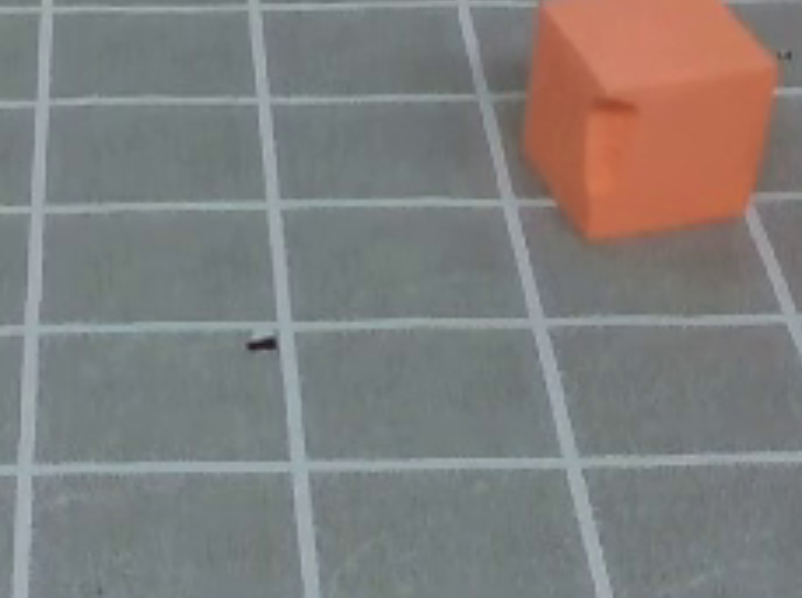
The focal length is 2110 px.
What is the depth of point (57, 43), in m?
0.485
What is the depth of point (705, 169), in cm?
42.4
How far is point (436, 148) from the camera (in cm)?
45.5
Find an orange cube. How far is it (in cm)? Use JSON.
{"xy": [653, 106], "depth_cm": 41.0}
